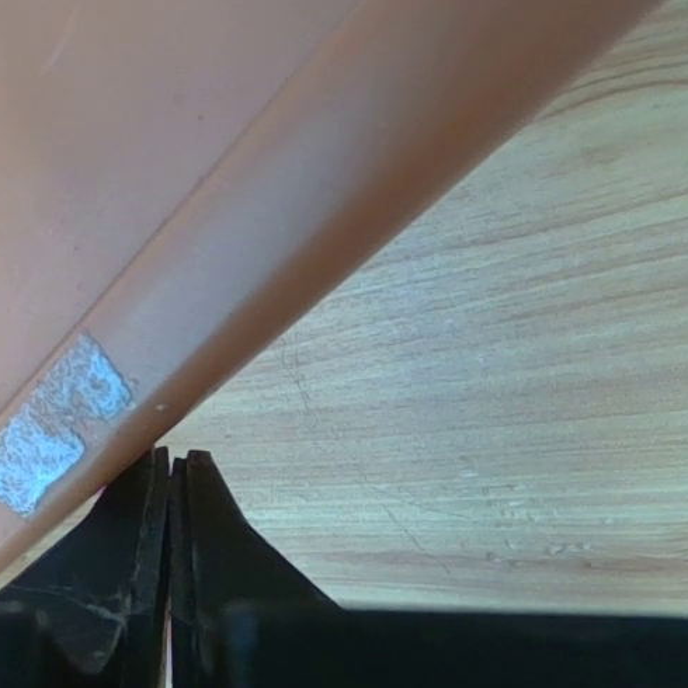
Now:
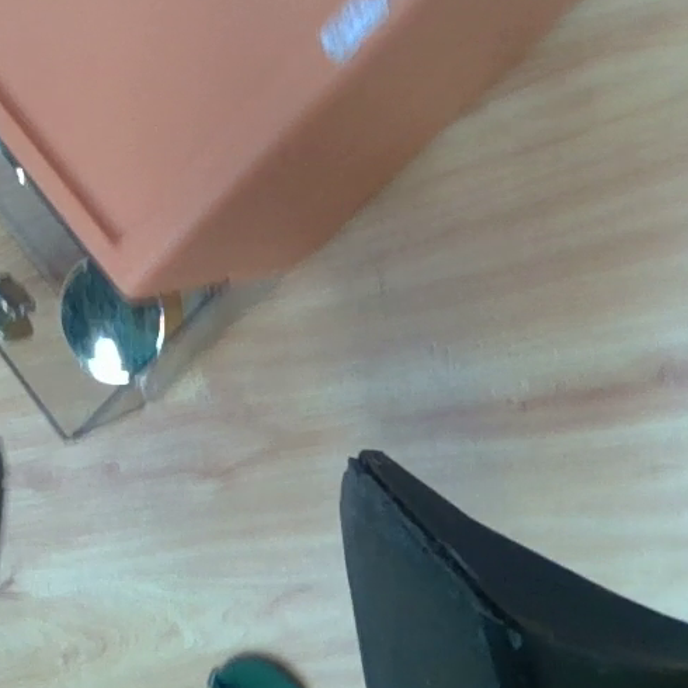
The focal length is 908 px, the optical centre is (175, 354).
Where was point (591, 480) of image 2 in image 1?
hidden
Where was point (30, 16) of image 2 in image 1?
out of view
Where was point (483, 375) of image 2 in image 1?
[454, 524]
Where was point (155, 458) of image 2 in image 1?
hidden
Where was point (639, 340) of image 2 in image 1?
[680, 512]
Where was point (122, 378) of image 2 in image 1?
out of view
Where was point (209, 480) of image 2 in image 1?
hidden
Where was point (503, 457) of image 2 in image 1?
hidden
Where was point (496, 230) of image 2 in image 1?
[462, 346]
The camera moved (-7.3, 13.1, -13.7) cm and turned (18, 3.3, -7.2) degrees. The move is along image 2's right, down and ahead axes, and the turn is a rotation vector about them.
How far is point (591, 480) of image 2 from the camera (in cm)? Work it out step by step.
In image 1: hidden, so can't triangulate
Depth ≈ 36.4 cm
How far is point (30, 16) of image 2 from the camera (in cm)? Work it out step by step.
In image 1: out of view, so can't triangulate
Depth ≈ 28.9 cm
